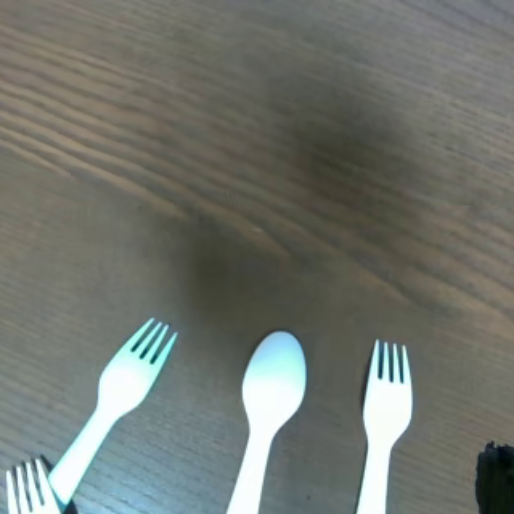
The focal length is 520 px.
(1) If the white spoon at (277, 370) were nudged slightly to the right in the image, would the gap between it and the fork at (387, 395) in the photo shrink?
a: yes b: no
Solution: a
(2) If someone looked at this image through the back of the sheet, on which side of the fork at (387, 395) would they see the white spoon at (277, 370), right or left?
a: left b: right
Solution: b
